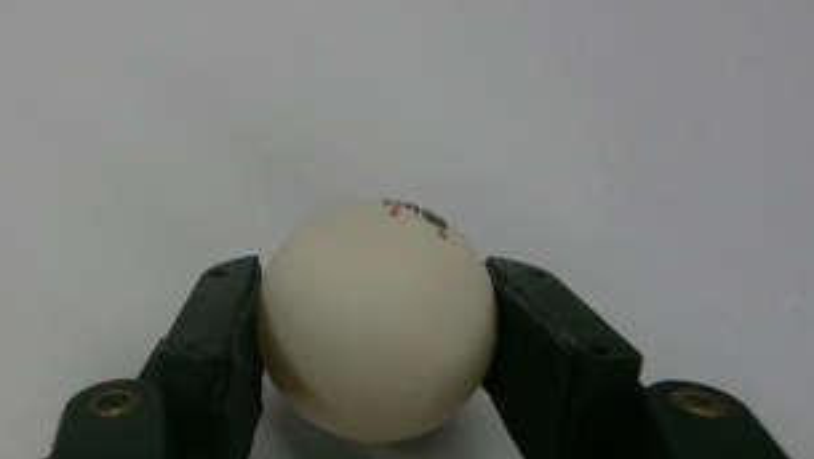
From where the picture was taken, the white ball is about 3in away.
